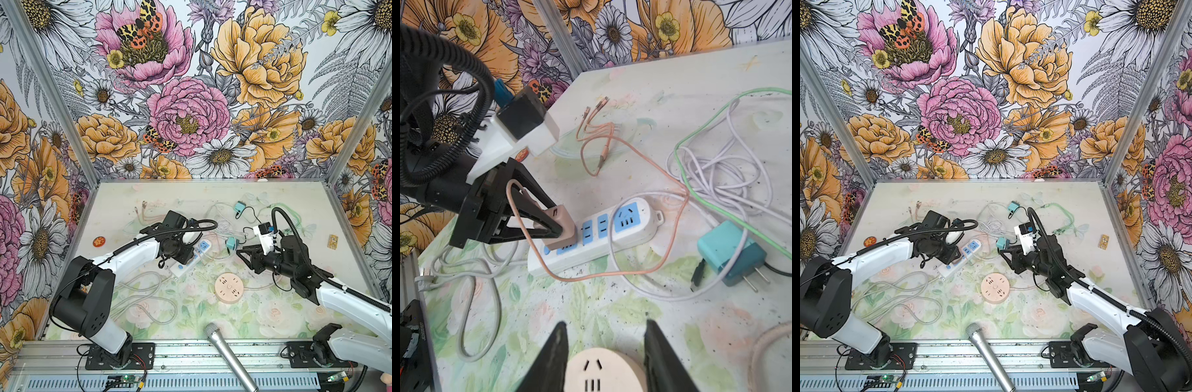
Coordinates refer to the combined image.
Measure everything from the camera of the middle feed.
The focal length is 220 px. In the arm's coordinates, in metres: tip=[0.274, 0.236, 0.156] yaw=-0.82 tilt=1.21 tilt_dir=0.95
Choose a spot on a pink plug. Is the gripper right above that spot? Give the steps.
Pink plug: pixel (567, 236)
Spot straight below the gripper: (680, 366)
Offset right in the image ~ -0.098 m
Offset up in the image ~ 0.127 m
Image right, in the arm's axes = (cos(yaw), sin(yaw)) = (cos(-0.82), sin(-0.82)) = (0.682, -0.731)
Image up, in the arm's axes = (-sin(yaw), cos(yaw)) = (0.731, 0.682)
Move = offset right * image right + offset up * image up = -0.098 * (0.682, -0.731) + 0.127 * (0.731, 0.682) = (0.026, 0.158) m
Target = tip + move = (0.274, 0.236) + (0.026, 0.158) = (0.300, 0.394) m
Length of the move = sqrt(0.026**2 + 0.158**2) = 0.160 m
Lined up (within 0.02 m)? 0.160 >= 0.02, so no
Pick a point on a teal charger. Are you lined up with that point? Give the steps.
Teal charger: pixel (729, 254)
Spot straight below the gripper: (680, 366)
Offset right in the image ~ 0.067 m
Offset up in the image ~ 0.074 m
Image right, in the arm's axes = (cos(yaw), sin(yaw)) = (cos(-0.82), sin(-0.82)) = (0.682, -0.731)
Image up, in the arm's axes = (-sin(yaw), cos(yaw)) = (0.731, 0.682)
Move = offset right * image right + offset up * image up = 0.067 * (0.682, -0.731) + 0.074 * (0.731, 0.682) = (0.100, 0.001) m
Target = tip + move = (0.274, 0.236) + (0.100, 0.001) = (0.374, 0.237) m
Length of the move = sqrt(0.100**2 + 0.001**2) = 0.100 m
Lined up (within 0.02 m)? 0.100 >= 0.02, so no
